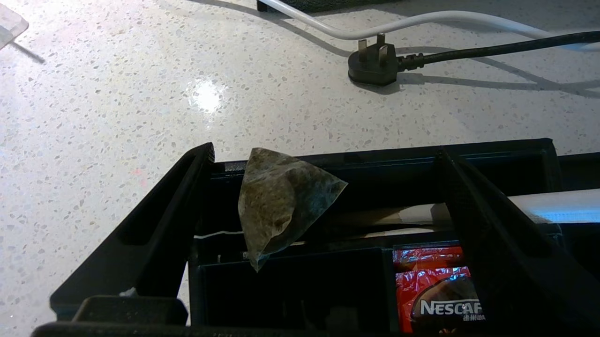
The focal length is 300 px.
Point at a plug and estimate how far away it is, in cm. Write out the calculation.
Location: (371, 61)
Edges: (348, 59), (396, 59)
Apparent size = 396 - 348 = 48 px
Real size ≈ 3.5 cm
Depth = focal length * real size / apparent size = 300 * 3.5 / 48 = 21.9 cm
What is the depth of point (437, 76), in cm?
24.1
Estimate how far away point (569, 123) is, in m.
0.231
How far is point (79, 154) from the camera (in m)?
0.214
